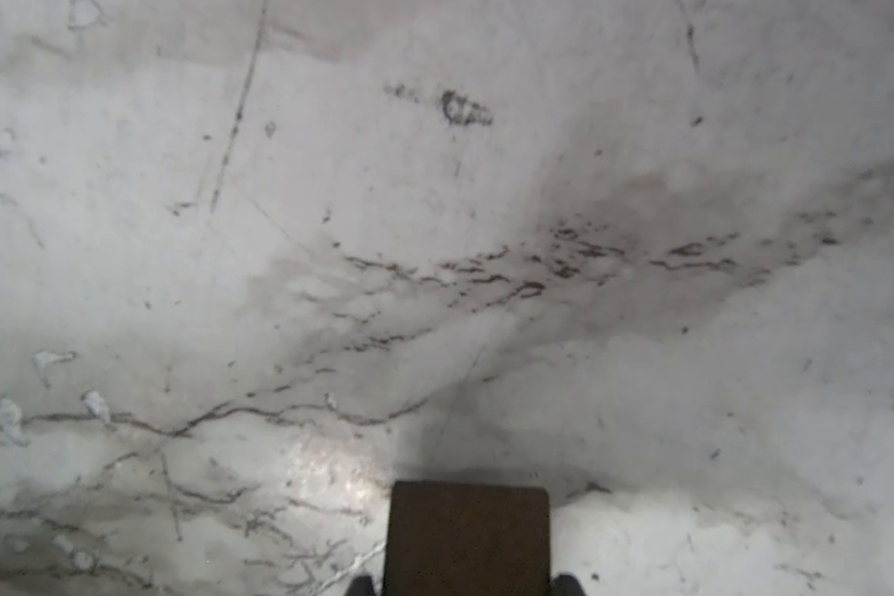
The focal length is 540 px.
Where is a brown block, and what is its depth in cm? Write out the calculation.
Pixel: (466, 546)
Edge pixels: (384, 572), (549, 579)
Apparent size = √((549 − 384)² + (579 − 572)²) = 165 px
Real size ≈ 2.9 cm
Distance from the camera = focal length × real size / apparent size = 540 × 2.9 / 165 = 9.5 cm
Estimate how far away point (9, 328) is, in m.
0.103
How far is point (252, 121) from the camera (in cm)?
9.2
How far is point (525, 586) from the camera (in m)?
0.092
